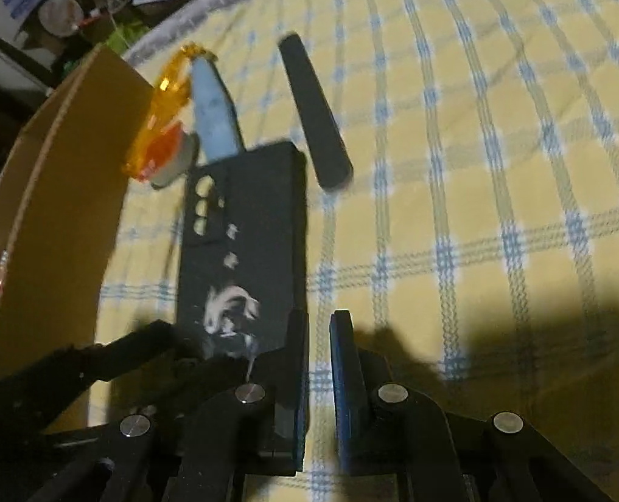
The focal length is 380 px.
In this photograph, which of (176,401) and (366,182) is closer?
(176,401)

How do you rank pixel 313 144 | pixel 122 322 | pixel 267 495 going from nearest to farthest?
pixel 267 495 < pixel 313 144 < pixel 122 322

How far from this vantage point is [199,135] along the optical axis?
0.262 meters

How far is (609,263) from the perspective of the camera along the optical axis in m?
0.112

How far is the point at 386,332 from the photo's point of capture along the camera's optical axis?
0.153 m

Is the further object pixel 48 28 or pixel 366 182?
pixel 48 28

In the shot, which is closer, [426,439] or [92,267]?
[426,439]

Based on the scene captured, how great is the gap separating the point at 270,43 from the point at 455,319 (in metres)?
0.267

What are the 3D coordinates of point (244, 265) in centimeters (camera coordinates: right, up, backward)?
(-3.3, -0.8, -18.9)

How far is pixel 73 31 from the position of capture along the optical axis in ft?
3.945

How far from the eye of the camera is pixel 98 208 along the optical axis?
281 millimetres

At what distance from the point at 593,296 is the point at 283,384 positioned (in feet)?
0.387

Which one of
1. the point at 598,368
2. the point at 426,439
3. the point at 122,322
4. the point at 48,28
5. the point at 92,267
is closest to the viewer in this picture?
the point at 426,439

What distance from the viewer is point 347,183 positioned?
7.47 inches

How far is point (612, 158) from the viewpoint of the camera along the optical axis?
120 mm

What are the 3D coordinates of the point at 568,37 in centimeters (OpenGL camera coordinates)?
(14.4, 11.5, -14.5)

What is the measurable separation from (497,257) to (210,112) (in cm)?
22.3

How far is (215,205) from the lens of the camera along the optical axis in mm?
214

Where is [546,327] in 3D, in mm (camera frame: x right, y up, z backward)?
(89, -31, -120)

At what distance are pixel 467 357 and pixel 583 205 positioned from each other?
79 mm

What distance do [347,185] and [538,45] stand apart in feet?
0.447

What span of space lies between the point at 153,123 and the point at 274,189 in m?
0.186

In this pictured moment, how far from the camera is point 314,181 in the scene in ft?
0.662
